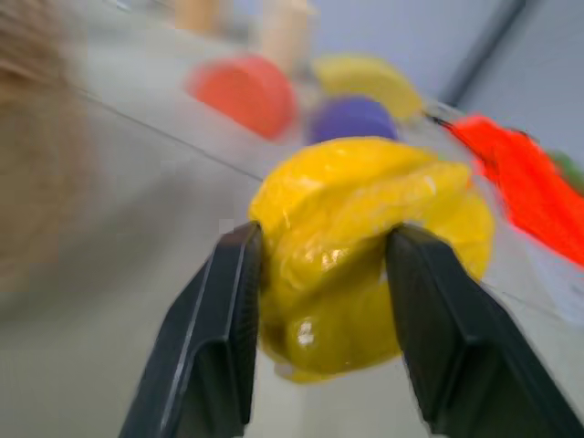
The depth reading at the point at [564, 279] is three hundred twenty-nine millimetres.
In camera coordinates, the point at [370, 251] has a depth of eighty-nine millimetres.
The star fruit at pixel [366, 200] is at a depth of ninety millimetres.
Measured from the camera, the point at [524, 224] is three hundred seventy-eight millimetres away.
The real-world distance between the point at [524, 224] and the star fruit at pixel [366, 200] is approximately three hundred sixty-nine millimetres.
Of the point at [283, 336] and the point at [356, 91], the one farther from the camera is the point at [356, 91].
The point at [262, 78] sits three hundred fourteen millimetres from the camera.
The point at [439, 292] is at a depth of sixty-five millimetres.
